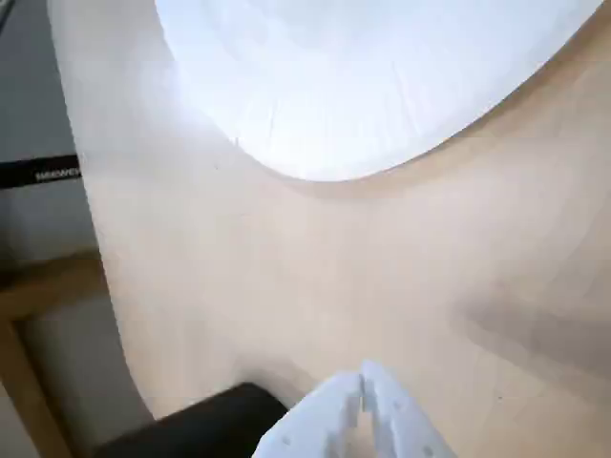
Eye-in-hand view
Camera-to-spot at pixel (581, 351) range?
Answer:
Roughly 93mm.
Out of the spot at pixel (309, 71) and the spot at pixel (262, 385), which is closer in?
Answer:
The spot at pixel (309, 71).
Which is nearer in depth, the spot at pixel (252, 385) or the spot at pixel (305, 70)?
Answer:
The spot at pixel (305, 70).
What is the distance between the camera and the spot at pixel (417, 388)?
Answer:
Roughly 139mm.
